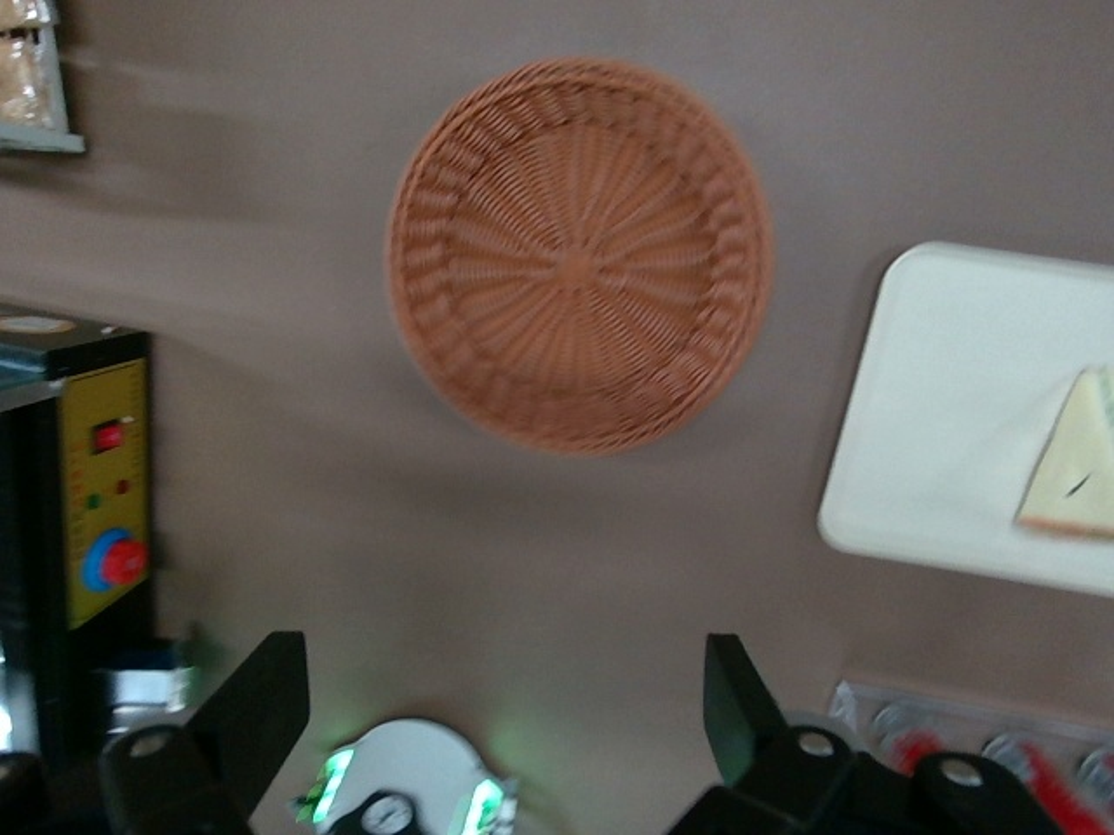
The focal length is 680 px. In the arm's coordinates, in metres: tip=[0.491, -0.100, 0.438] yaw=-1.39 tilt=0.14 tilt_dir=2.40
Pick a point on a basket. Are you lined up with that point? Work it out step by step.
Basket: at (582, 242)
Where the gripper would land: (602, 362)
Error right in the picture ≈ -0.017 m
Error up in the picture ≈ 0.099 m
Picture right, in the arm's axes = (cos(yaw), sin(yaw)) = (cos(-1.39), sin(-1.39)) = (0.180, -0.984)
Picture up, in the arm's axes = (-sin(yaw), cos(yaw)) = (0.984, 0.180)
Move = error right · picture right + error up · picture up = -0.017 · (0.180, -0.984) + 0.099 · (0.984, 0.180) = (0.094, 0.035) m
Target = tip + move = (0.491, -0.100) + (0.094, 0.035) = (0.585, -0.065) m
Length of the move = √(0.094² + 0.035²) = 0.100 m
Lined up (within 0.02 m)? 0.100 ≥ 0.02, so no
